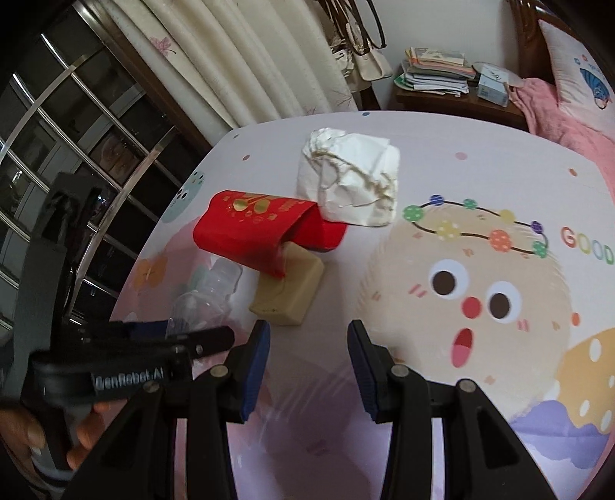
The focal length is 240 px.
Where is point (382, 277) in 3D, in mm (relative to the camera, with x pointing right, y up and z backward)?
(52, -9, -160)

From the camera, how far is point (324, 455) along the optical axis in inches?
4.56

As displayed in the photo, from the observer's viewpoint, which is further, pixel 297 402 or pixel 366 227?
pixel 366 227

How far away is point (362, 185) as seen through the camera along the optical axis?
0.494 feet

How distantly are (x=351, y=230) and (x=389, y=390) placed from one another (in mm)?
137

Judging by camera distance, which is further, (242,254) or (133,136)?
(133,136)

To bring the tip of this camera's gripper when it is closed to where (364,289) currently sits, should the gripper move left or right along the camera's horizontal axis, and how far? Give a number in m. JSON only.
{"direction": "right", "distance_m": 0.038}

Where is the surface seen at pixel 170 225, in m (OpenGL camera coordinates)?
(-0.222, 0.062, -0.329)

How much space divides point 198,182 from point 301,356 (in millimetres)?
341

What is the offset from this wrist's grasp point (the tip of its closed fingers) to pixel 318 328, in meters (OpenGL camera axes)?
(0.006, -0.008, -0.032)

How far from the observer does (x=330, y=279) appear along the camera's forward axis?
0.576 ft

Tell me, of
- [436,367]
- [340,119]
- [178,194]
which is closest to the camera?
[436,367]

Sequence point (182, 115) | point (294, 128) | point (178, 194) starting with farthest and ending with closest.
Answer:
point (182, 115) > point (178, 194) > point (294, 128)

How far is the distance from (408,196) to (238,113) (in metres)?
0.40

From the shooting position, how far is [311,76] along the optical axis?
435 mm

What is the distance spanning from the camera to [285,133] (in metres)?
0.32

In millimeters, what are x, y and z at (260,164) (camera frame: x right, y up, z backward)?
(-65, 137, -296)

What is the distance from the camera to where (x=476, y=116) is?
0.47 m

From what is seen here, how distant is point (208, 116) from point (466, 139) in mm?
492

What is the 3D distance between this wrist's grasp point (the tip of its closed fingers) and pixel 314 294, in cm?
4.8

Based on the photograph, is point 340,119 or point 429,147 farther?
point 340,119

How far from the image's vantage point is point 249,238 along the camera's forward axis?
14.5 cm

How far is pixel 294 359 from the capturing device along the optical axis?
0.515 feet

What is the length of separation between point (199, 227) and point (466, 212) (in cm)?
21.0

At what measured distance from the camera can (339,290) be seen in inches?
6.63

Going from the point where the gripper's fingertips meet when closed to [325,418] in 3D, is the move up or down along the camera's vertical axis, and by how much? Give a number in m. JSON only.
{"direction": "down", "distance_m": 0.063}

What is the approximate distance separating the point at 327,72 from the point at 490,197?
1.779 ft
